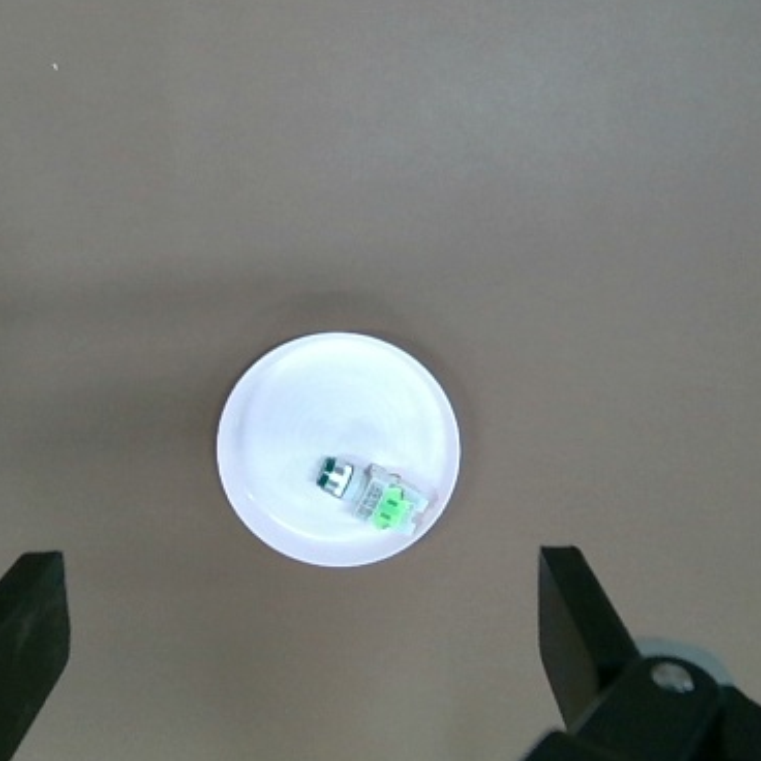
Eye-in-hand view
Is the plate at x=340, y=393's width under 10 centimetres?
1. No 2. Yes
1.

